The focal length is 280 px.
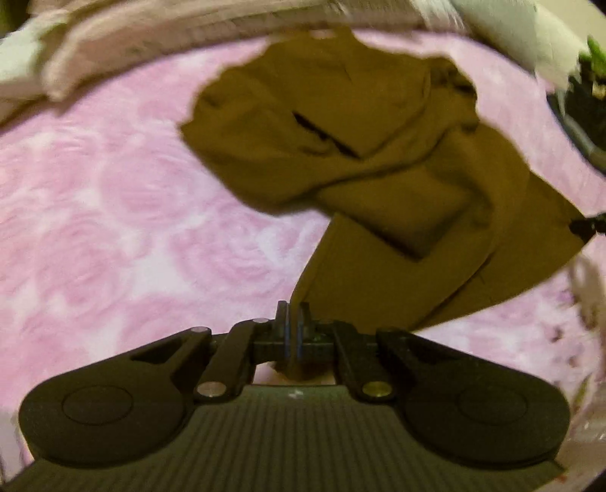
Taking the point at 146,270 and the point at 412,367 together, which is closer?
the point at 412,367

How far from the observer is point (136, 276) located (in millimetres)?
214

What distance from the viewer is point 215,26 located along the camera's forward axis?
1.197ft

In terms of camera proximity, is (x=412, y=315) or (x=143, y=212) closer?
(x=412, y=315)

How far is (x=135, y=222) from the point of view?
23.6 cm

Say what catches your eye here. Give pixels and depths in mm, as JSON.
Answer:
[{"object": "olive-brown garment", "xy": [341, 125], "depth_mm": 222}, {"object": "pink rose-patterned plush cover", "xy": [113, 211], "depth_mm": 240}]

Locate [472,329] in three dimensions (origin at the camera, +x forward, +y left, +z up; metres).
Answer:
(0.205, -0.151, -0.076)

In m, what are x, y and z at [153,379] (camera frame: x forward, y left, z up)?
(0.063, 0.039, -0.036)

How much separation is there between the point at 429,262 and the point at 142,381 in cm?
20.7

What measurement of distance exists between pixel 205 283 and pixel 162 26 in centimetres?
42.0

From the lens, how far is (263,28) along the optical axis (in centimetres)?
40.8

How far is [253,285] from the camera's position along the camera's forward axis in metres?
0.221

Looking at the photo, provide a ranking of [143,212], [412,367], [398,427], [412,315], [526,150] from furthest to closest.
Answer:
[526,150]
[143,212]
[412,315]
[412,367]
[398,427]

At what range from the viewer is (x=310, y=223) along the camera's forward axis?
0.247 metres

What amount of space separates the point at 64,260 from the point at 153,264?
110mm

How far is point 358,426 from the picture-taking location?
0.051 m

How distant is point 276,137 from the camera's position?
22.5 cm

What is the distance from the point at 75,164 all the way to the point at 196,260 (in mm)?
225
